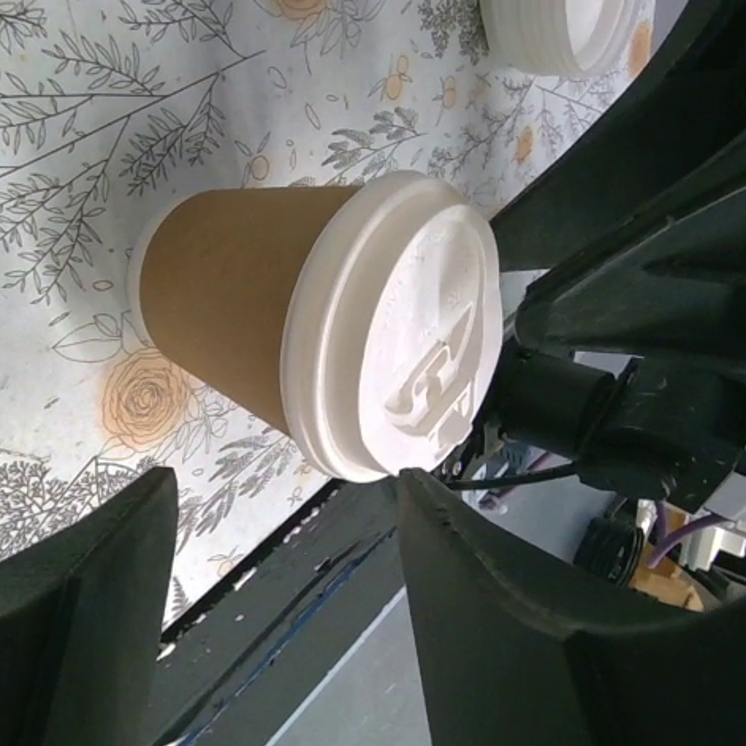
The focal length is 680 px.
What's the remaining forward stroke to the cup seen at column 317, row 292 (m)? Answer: I'd say 0.040 m.
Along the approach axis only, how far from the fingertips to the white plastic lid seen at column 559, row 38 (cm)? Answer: Looks like 25.2 cm.
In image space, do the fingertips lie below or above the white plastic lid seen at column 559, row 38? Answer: In the photo, the fingertips are below the white plastic lid seen at column 559, row 38.
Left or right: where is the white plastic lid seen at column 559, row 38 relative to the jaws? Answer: Looks like right.
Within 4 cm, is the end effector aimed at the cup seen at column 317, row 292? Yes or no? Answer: yes
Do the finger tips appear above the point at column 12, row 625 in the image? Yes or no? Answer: Yes.
